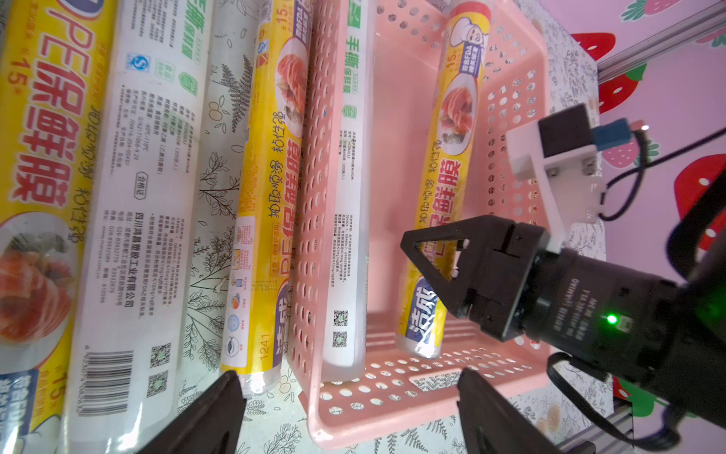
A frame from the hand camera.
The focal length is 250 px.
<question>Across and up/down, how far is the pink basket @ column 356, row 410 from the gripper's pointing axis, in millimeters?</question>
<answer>1 right; 68 down</answer>
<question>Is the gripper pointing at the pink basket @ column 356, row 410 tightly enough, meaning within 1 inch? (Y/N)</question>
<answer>N</answer>
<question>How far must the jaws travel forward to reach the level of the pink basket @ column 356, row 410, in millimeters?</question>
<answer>29</answer>
